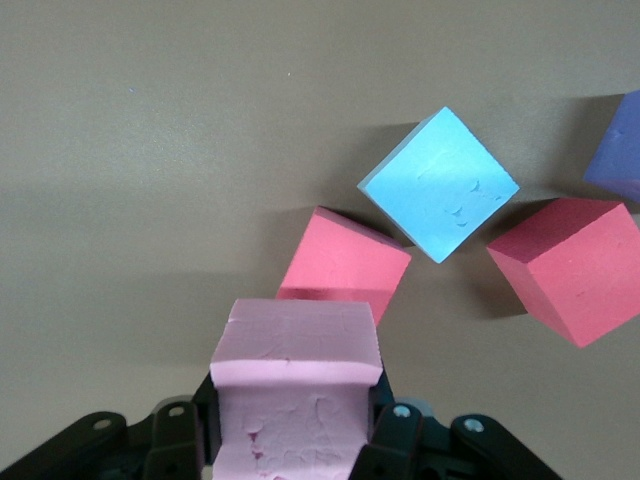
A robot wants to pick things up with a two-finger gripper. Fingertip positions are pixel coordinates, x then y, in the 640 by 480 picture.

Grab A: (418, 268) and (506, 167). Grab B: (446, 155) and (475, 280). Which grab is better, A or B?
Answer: A

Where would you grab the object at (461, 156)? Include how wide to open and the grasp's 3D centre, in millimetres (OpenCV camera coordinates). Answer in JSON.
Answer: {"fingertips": [[375, 138], [483, 229]], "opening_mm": 88, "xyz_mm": [66, -37, 237]}

